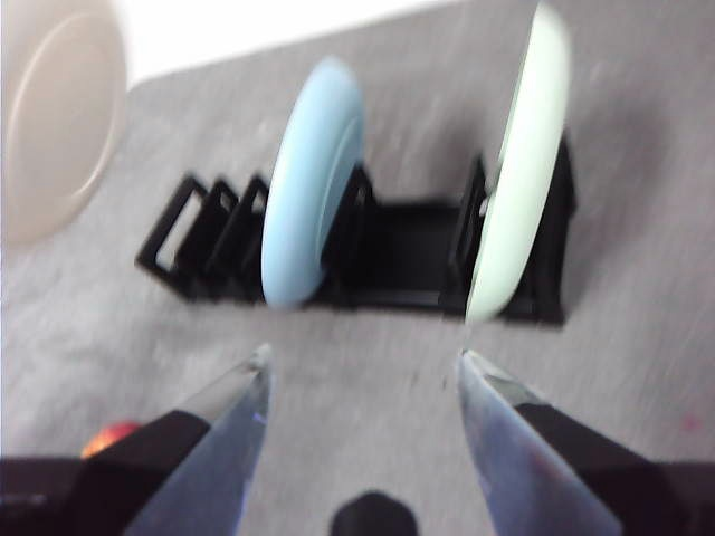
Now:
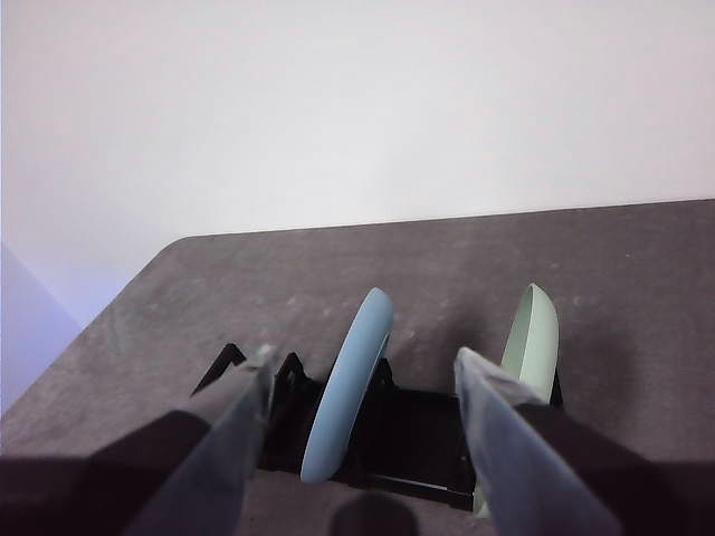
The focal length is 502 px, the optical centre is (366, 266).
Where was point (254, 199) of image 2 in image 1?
[206, 13]
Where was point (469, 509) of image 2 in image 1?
[463, 315]
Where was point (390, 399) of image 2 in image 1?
[372, 215]
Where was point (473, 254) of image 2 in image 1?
[469, 38]
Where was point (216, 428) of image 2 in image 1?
on the gripper
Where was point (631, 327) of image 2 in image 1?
[665, 93]
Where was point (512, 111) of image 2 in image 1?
out of view
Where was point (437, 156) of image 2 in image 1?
out of view
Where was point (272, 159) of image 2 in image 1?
out of view
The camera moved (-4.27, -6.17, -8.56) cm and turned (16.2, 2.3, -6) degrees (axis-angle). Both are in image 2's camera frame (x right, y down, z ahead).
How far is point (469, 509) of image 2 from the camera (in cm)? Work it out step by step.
Same point in image 1: (463, 315)
Lens distortion: small
With the camera's turn undone = (463, 315) rotated by (-16.2, -2.3, 6) degrees = (435, 475)
Disparity in x = 435 - 469 = -34 px
Pixels from centre = 435 - 366 = 69 px
Depth = (focal length * move right - pixels from centre * move ahead) / disparity = (502 * (-4.27) - 69 * (-8.56)) / (-34) = (-2143.54 - (-590.64)) / (-34) = -1552.9 / (-34) = 45.7 cm
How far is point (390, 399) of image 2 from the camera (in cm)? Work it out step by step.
Same point in image 1: (372, 215)
Lens distortion: small
With the camera's turn undone = (372, 215) rotated by (-16.2, -2.3, 6) degrees = (350, 358)
Disparity in y = 358 - 399 = -41 px
Pixels from centre = 358 - 266 = 92 px
Depth = (focal length * move down - pixels from centre * move ahead) / disparity = (502 * (-6.17) - 92 * (-8.56)) / (-41) = (-3097.34 - (-787.52)) / (-41) = -2309.82 / (-41) = 56.3 cm
